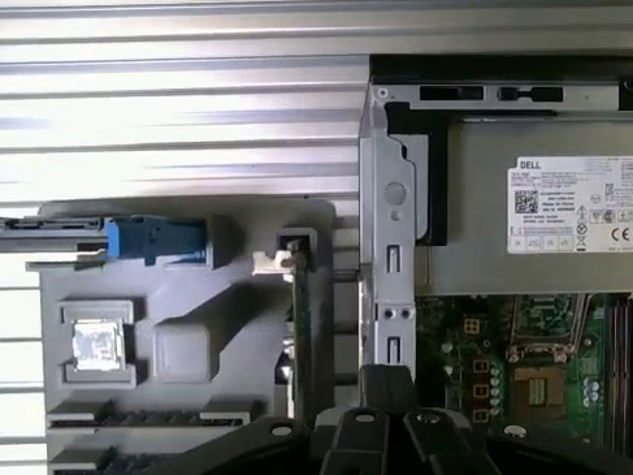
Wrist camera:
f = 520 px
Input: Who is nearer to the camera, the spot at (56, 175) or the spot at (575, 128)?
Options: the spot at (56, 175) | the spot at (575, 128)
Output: the spot at (575, 128)
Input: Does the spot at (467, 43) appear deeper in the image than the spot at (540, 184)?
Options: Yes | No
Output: Yes
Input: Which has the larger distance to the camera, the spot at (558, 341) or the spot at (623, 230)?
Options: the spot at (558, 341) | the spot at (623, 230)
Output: the spot at (558, 341)
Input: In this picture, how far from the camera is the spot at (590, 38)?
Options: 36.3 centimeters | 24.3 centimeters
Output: 36.3 centimeters
